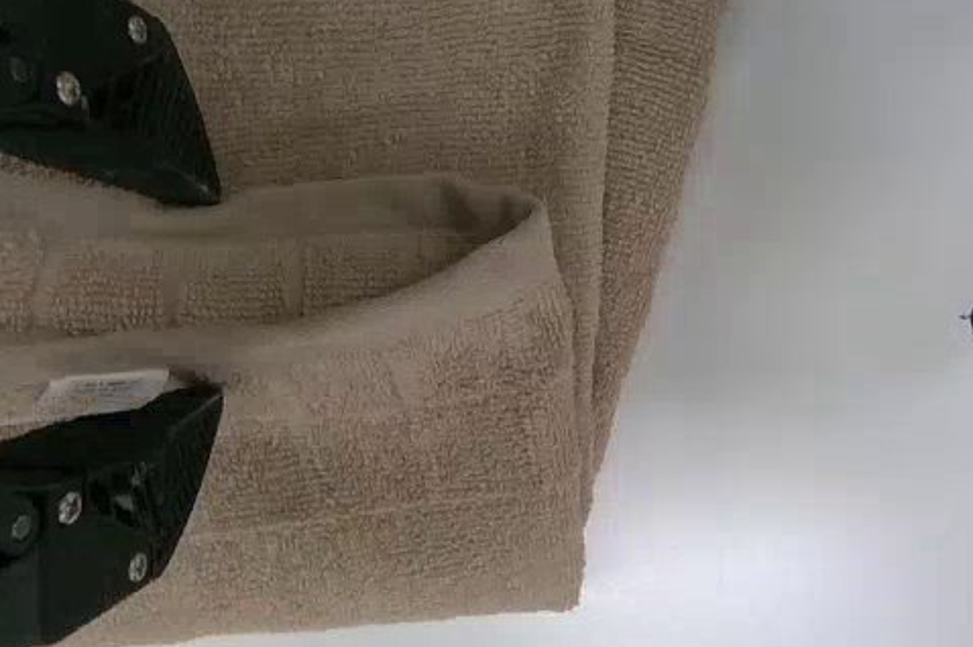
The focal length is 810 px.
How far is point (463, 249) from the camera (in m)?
0.22
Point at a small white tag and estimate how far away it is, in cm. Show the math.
Position in the image: (74, 395)
Edges: (38, 400), (167, 384)
Span in pixels = √((167 − 38)² + (400 − 384)²) = 130 px
Actual span ≈ 3.1 cm
Distance = focal length × actual span / span in pixels = 810 × 3.1 / 130 = 19.3 cm
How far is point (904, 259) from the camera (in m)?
0.29
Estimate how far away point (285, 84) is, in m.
0.21
